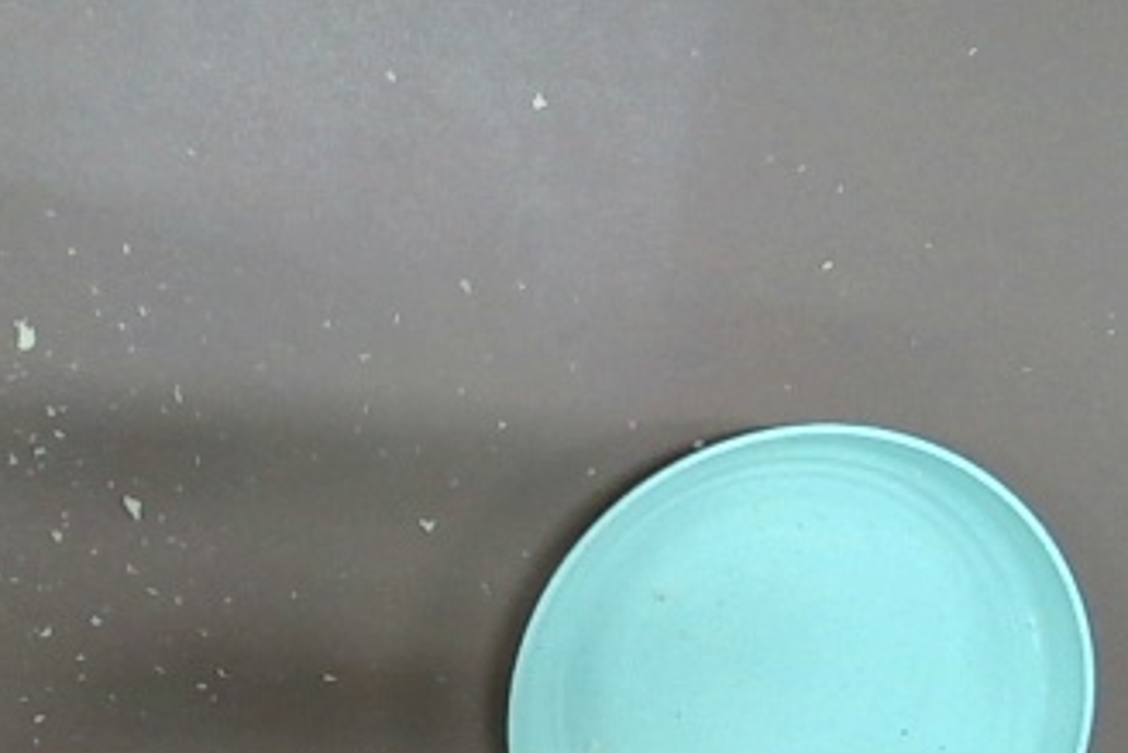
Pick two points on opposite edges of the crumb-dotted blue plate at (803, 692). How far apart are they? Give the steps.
Real size ≈ 20.1 cm
Opposite edges: (520, 655), (1084, 749)
Size in the image = √((1084 - 520)² + (749 - 655)²) = 572 px
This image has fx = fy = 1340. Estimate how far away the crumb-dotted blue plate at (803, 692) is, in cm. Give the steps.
Depth = focal length × real size / size in the image = 1340 × 20.1 / 572 = 47.1 cm
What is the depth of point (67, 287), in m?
0.431
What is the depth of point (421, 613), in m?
0.457
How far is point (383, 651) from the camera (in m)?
0.459
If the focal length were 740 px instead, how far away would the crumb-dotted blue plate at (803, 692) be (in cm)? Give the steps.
Depth = focal length × real size / size in the image = 740 × 20.1 / 572 = 26.0 cm
